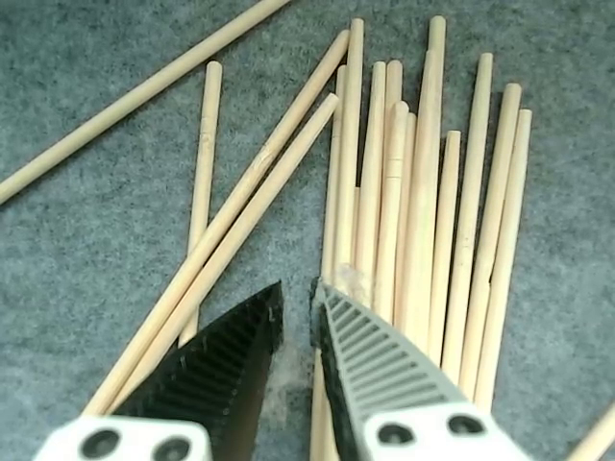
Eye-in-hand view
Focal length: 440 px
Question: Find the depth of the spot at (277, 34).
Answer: around 148 mm

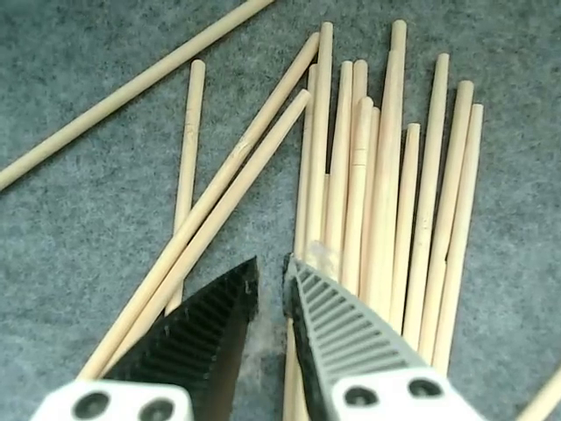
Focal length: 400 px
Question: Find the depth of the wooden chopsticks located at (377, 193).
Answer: around 140 mm

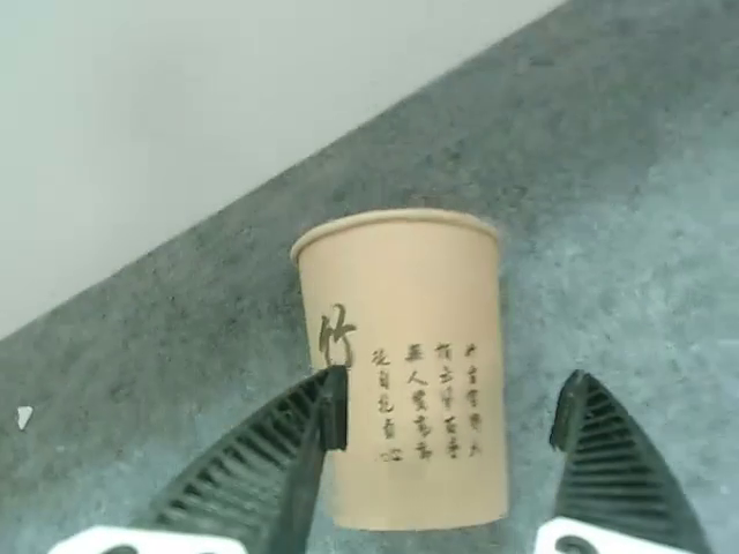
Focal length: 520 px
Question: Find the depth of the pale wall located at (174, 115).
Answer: around 247 mm

